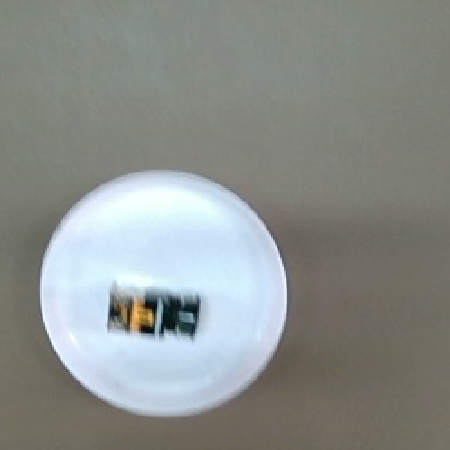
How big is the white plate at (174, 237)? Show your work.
Actual size ≈ 18.4 cm
Edge pixels: (40, 293), (286, 293)
Size in the image = 286 - 40 = 246 px
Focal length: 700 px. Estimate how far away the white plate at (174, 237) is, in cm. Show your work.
Depth = focal length · actual size / size in the image = 700 · 18.4 / 246 = 52.4 cm
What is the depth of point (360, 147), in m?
0.510
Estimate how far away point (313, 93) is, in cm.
50.0
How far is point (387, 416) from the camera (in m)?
0.568
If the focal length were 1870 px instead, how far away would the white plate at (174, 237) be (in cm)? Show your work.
Depth = focal length · actual size / size in the image = 1870 · 18.4 / 246 = 139.9 cm
